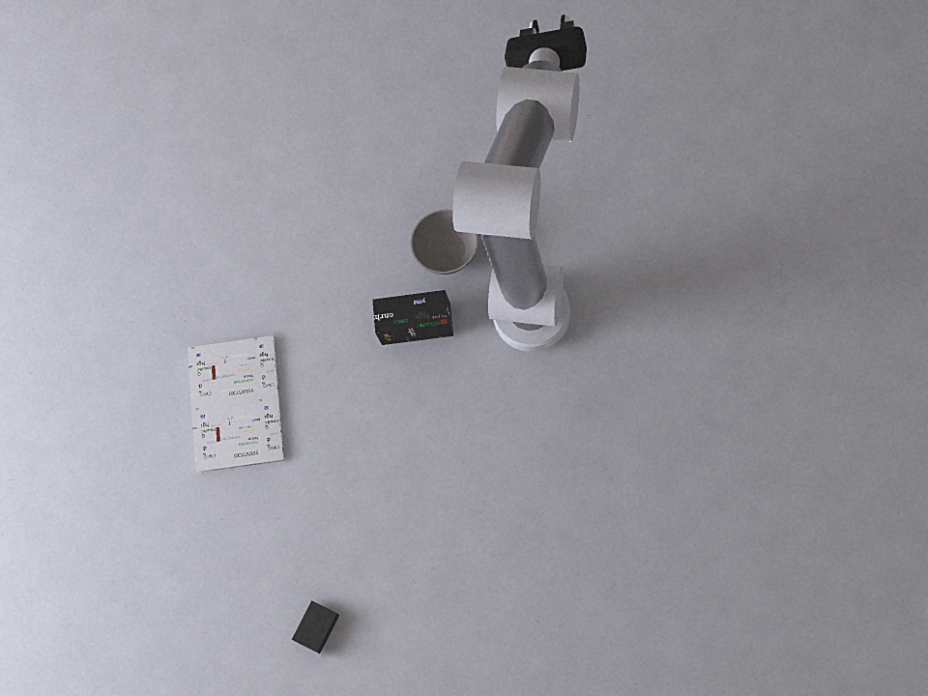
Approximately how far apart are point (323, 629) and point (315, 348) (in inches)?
19.65

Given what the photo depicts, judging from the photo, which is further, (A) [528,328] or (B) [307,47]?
(B) [307,47]

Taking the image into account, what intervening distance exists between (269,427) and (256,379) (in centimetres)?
9.2

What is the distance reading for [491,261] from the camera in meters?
2.93

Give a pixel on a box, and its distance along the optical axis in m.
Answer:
[413, 317], 3.231 m

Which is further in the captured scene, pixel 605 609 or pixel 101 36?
pixel 101 36

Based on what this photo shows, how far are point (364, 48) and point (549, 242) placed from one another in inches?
20.34

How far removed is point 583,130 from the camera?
3.38 metres

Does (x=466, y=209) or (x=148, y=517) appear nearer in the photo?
(x=466, y=209)

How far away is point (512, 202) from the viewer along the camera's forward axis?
2676mm

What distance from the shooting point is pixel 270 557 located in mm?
3214

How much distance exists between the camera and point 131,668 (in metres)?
3.19

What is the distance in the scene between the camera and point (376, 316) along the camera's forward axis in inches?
127.53

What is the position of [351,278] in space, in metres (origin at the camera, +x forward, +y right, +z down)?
(3.344, -0.199, -0.122)

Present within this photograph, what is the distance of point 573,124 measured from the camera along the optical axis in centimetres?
285.8

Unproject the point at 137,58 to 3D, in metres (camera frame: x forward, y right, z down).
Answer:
(3.524, -0.609, -0.540)

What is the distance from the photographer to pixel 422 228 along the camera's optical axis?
332.4cm

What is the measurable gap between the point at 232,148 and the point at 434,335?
20.99 inches
